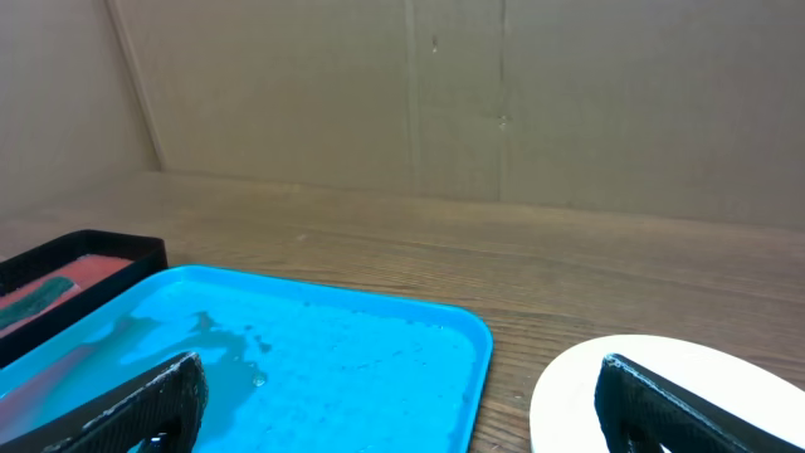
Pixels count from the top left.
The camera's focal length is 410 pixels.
1. In the left-right direction, how far is the light-blue plate at pixel (345, 369) from the fingers in millimeters? Roughly is fine. Reply in plain English.
Just about 46 mm to the left.
2. Question for the scene: gripper goes 400 mm ahead in its facing direction — is the light-blue plate at pixel (345, 369) still beyond it?
No
